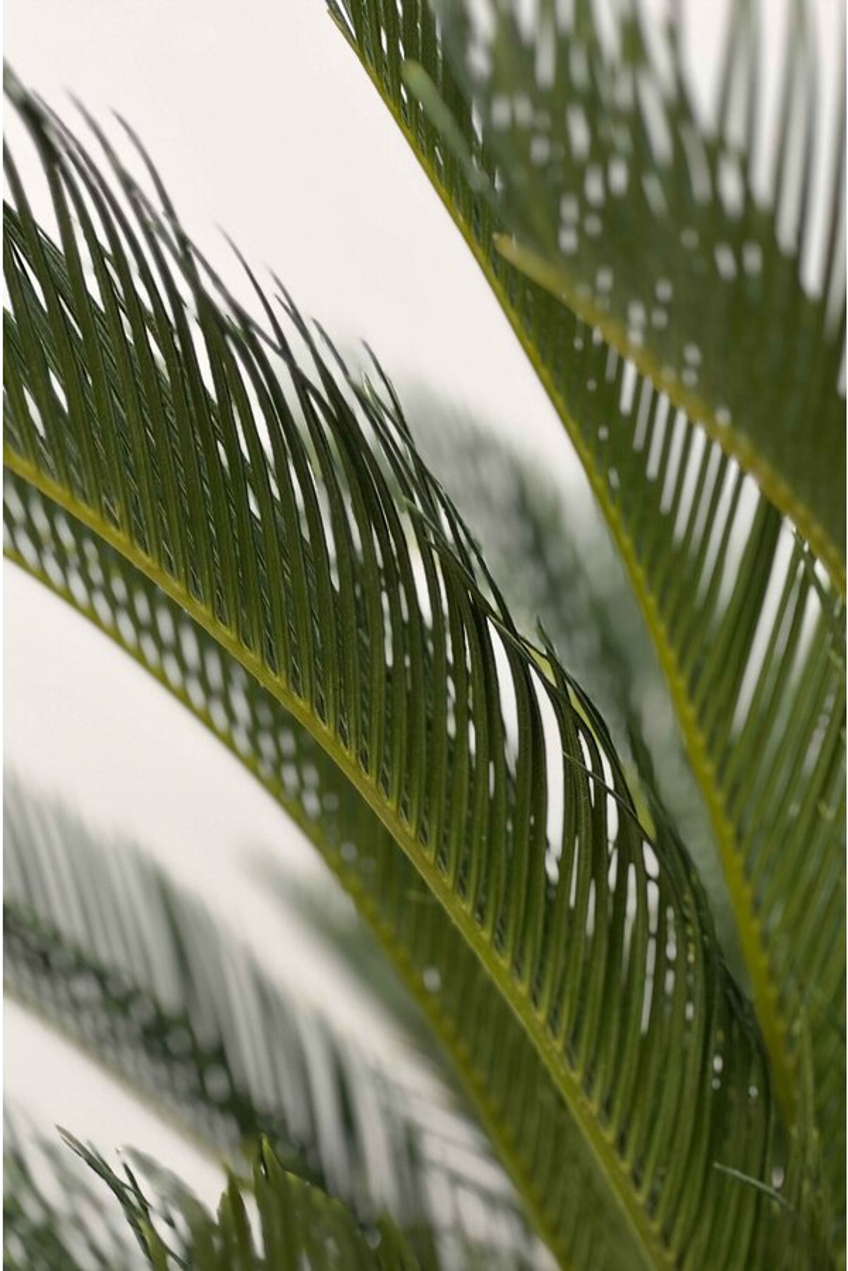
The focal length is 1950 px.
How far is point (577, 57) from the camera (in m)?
0.40
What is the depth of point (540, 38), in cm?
40.1
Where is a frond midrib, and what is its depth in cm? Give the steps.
Position in the image: (659, 640)
Edges: (337, 21), (786, 1114)
Span in the image = sqrt((786 - 337)^2 + (1114 - 21)^2) = 1182 px
Physical span ≈ 36.0 cm
Distance = focal length * physical span / span in the image = 1950 * 36.0 / 1182 = 59.4 cm
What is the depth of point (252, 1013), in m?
0.77
